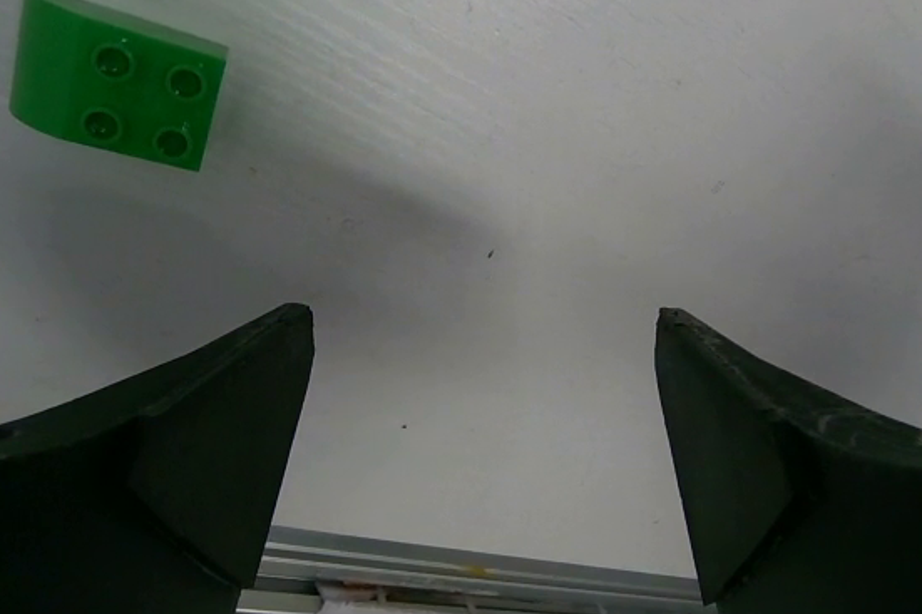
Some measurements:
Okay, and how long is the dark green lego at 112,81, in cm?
4.8cm
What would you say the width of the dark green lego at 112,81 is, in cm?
3.3cm
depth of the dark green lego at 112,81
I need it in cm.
15.7cm
